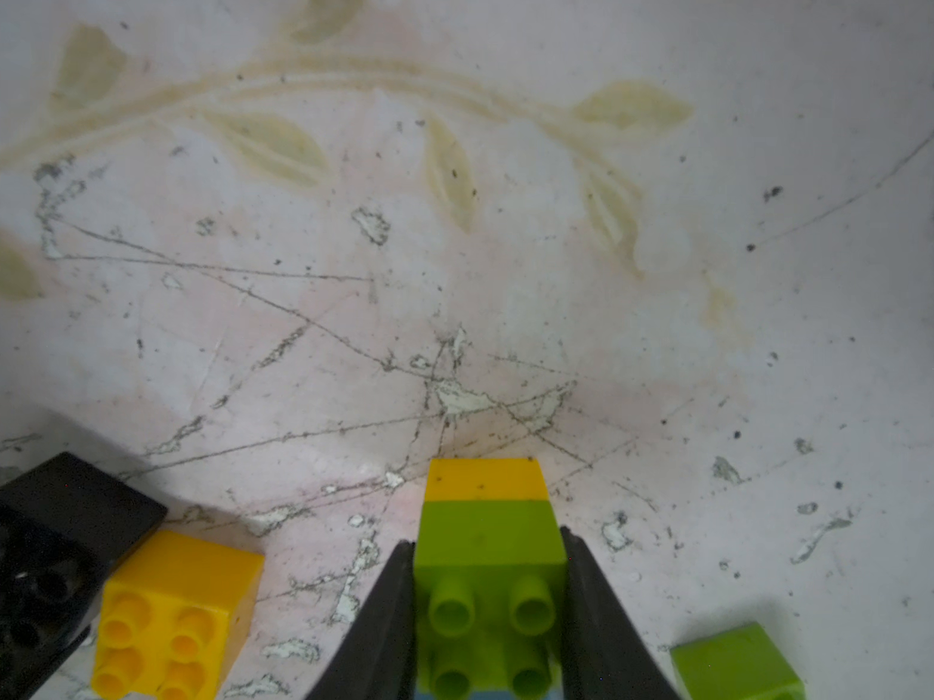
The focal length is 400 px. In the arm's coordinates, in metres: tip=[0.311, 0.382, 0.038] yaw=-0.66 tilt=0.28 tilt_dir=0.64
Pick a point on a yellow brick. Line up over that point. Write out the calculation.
Yellow brick: pixel (462, 480)
Spot straight below the gripper: (485, 566)
Offset right in the image ≈ -0.006 m
Offset up in the image ≈ 0.012 m
Image right, in the arm's axes = (cos(yaw), sin(yaw)) = (cos(-0.66), sin(-0.66)) = (0.790, -0.613)
Image up, in the arm's axes = (-sin(yaw), cos(yaw)) = (0.613, 0.790)
Move = offset right × image right + offset up × image up = -0.006 × (0.790, -0.613) + 0.012 × (0.613, 0.790) = (0.003, 0.013) m
Target = tip + move = (0.311, 0.382) + (0.003, 0.013) = (0.314, 0.395) m
Length of the move = √(0.003² + 0.013²) = 0.013 m
Lined up to begin with (within 0.02 m)? 0.013 < 0.02, so yes
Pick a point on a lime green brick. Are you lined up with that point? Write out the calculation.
Lime green brick: pixel (733, 666)
Spot straight below the gripper: (485, 566)
Offset right in the image ≈ 0.079 m
Offset up in the image ≈ -0.050 m
Image right, in the arm's axes = (cos(yaw), sin(yaw)) = (cos(-0.66), sin(-0.66)) = (0.790, -0.613)
Image up, in the arm's axes = (-sin(yaw), cos(yaw)) = (0.613, 0.790)
Move = offset right × image right + offset up × image up = 0.079 × (0.790, -0.613) + (-0.050) × (0.613, 0.790) = (0.032, -0.088) m
Target = tip + move = (0.311, 0.382) + (0.032, -0.088) = (0.343, 0.294) m
Length of the move = √(0.032² + (-0.088)²) = 0.094 m
Lined up (within 0.02 m)? 0.094 ≥ 0.02, so no
